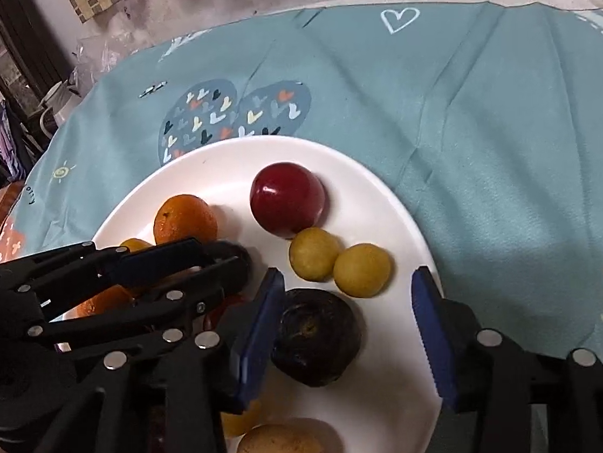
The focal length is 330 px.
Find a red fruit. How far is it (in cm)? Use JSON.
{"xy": [287, 198], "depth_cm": 17.0}
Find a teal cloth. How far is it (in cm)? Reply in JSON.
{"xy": [535, 142], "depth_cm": 18.3}
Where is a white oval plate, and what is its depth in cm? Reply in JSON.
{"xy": [379, 413], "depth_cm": 12.0}
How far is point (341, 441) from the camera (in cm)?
11.9
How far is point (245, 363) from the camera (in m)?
0.071
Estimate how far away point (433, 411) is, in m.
0.101
